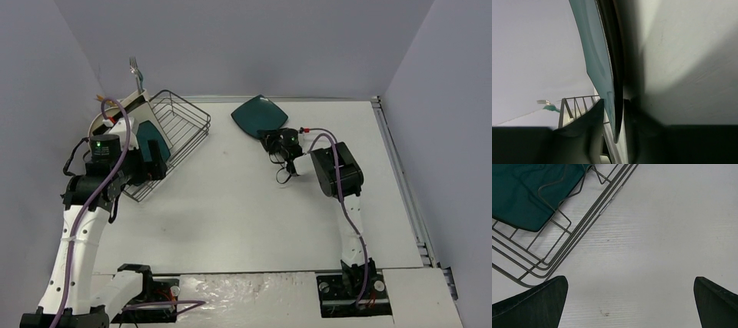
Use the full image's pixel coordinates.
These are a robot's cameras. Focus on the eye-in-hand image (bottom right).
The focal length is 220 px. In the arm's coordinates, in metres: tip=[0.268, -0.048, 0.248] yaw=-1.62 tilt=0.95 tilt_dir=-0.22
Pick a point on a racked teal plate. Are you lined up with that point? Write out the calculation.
Racked teal plate: pixel (514, 169)
Where the gripper would land, going straight down: (605, 271)
Offset right in the picture: about -0.109 m
Offset up in the picture: about 0.114 m
Picture right, in the arm's axes = (cos(yaw), sin(yaw)) = (cos(-1.62), sin(-1.62)) = (-0.049, -0.999)
Picture up, in the arm's axes = (-sin(yaw), cos(yaw)) = (0.999, -0.049)
Move = offset right * picture right + offset up * picture up = -0.109 * (-0.049, -0.999) + 0.114 * (0.999, -0.049) = (0.119, 0.103) m
Target = tip + move = (0.268, -0.048) + (0.119, 0.103) = (0.387, 0.055) m
Distance to move = sqrt(0.119^2 + 0.103^2) = 0.157 m
Lined up (within 0.02 m)? 0.157 >= 0.02, so no
